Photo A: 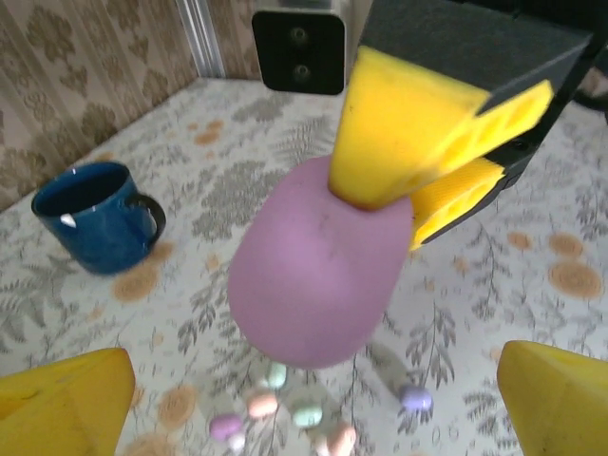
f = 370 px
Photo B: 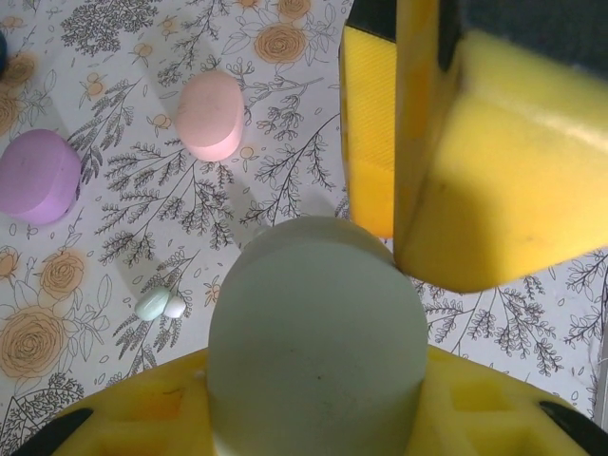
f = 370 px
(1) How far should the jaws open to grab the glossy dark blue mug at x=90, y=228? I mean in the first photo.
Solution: 11.6 cm
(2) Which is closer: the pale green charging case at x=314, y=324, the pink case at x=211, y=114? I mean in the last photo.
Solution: The pale green charging case
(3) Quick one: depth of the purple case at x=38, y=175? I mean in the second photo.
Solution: 22.1 cm
